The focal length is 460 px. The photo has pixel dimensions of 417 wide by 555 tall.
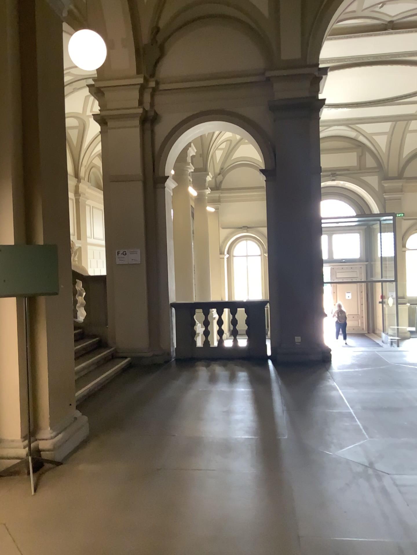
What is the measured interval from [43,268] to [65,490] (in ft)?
5.38

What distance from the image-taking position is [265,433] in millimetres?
4250

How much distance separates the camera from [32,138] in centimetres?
388

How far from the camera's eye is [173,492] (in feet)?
10.6

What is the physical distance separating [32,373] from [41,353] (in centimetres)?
17

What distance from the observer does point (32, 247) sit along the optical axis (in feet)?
12.0

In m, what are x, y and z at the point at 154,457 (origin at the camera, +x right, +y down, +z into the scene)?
(-0.44, 1.54, 3.81)

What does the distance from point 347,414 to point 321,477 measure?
143 centimetres

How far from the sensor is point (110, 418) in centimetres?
478

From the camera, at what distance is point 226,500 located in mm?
3090

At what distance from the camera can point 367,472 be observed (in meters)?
3.43

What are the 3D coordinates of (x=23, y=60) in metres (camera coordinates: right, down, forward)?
(-1.52, -1.75, 3.83)

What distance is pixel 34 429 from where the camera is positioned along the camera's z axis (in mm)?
3811

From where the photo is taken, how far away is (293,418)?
15.1 ft

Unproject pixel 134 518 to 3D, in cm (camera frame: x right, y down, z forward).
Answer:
(-46, 155, 290)

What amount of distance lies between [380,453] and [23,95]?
4.15m
